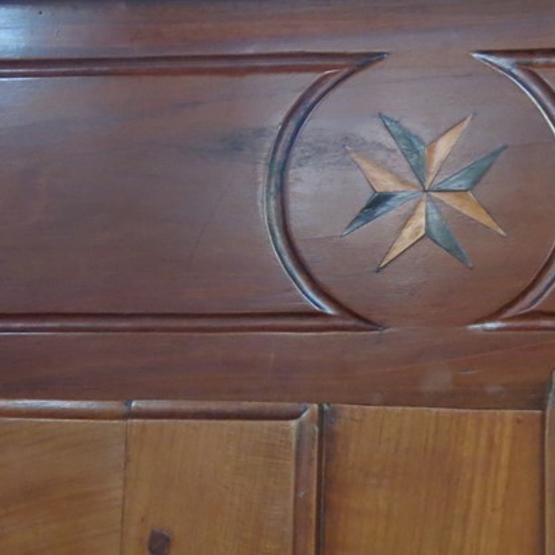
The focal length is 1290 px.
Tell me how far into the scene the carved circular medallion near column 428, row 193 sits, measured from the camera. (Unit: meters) 0.555 m
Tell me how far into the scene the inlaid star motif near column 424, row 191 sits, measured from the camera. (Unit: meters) 0.555 m
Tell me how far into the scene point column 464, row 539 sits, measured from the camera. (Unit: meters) 0.528 m
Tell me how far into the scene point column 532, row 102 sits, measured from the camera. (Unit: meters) 0.555 m
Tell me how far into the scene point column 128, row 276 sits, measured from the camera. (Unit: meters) 0.560 m
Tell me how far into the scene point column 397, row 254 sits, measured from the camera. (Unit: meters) 0.553 m
